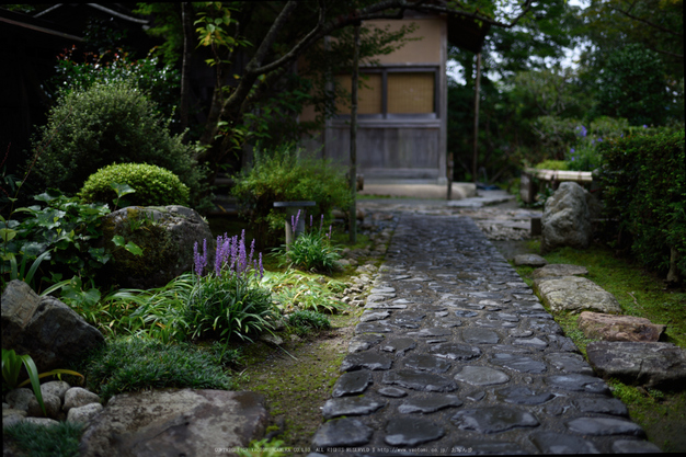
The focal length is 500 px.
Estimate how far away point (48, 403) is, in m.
2.889
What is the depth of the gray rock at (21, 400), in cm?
287.7
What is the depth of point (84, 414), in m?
2.799
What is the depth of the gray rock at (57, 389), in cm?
303.7
